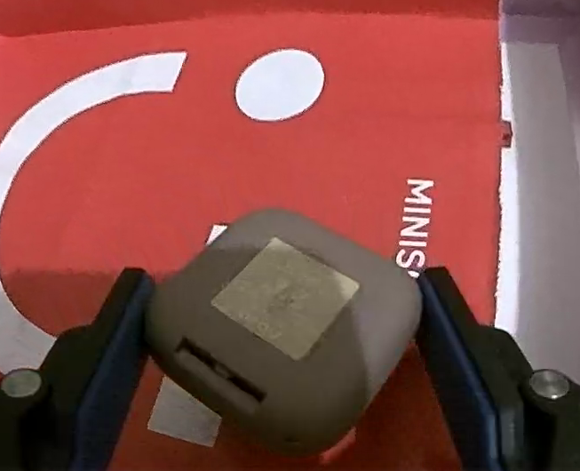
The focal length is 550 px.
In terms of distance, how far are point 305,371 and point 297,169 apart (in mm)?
84

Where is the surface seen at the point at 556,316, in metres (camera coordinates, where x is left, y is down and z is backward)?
(-0.070, 0.024, -0.133)

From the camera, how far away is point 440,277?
0.11 metres

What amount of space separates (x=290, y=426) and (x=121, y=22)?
0.19 metres

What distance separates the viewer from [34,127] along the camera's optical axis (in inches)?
8.06

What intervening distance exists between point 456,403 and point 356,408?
1.9cm

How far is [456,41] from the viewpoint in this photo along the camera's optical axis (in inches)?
6.79

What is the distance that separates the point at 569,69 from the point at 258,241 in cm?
12.8

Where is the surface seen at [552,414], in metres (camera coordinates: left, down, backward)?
(-0.038, 0.028, -0.072)

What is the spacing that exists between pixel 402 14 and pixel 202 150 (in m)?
0.09

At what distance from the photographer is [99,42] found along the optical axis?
0.22m

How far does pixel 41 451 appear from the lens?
0.226 feet

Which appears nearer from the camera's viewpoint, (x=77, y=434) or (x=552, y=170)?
(x=77, y=434)

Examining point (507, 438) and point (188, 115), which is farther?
point (188, 115)

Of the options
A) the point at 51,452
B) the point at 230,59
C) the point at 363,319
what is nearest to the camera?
the point at 51,452

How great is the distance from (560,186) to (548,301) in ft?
0.12

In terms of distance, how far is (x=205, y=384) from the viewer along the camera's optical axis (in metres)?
0.10

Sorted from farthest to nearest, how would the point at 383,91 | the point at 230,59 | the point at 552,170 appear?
1. the point at 230,59
2. the point at 383,91
3. the point at 552,170

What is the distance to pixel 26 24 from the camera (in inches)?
8.98

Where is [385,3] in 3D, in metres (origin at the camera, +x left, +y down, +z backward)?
(-0.035, -0.082, -0.181)

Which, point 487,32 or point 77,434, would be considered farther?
point 487,32

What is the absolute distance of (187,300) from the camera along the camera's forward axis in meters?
0.11

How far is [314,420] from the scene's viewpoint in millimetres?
94
